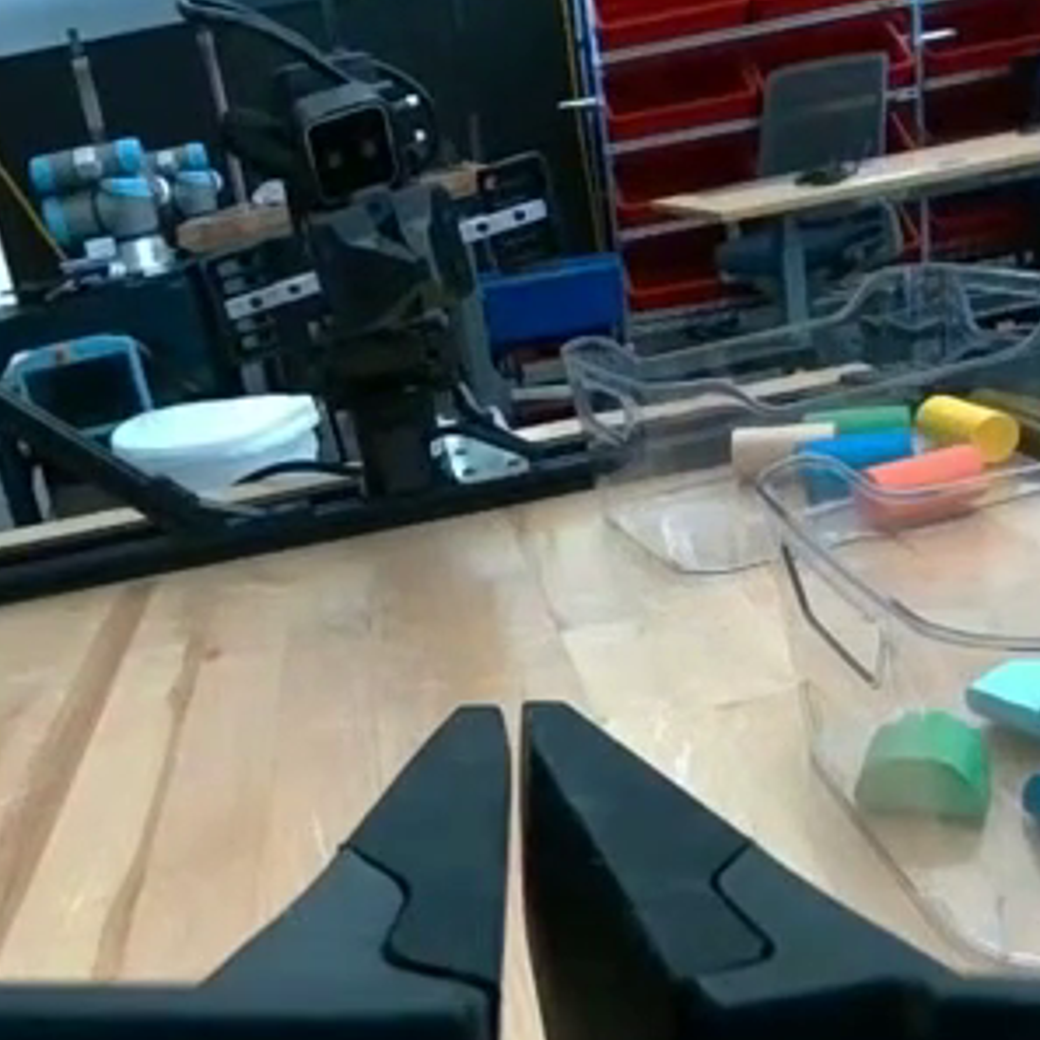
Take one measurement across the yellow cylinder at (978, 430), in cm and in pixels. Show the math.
Actual size ≈ 5.8 cm
Opposite edges: (919, 409), (1018, 445)
Size in the image = √((1018 - 919)² + (445 - 409)²) = 105 px
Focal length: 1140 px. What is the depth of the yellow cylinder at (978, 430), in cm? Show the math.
Distance from the camera = focal length · actual size / size in the image = 1140 · 5.8 / 105 = 63.0 cm
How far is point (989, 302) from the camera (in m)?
0.691
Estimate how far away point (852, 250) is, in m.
3.407
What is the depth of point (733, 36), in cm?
357.4
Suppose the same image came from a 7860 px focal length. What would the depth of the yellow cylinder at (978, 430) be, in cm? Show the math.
Distance from the camera = focal length · actual size / size in the image = 7860 · 5.8 / 105 = 434.2 cm
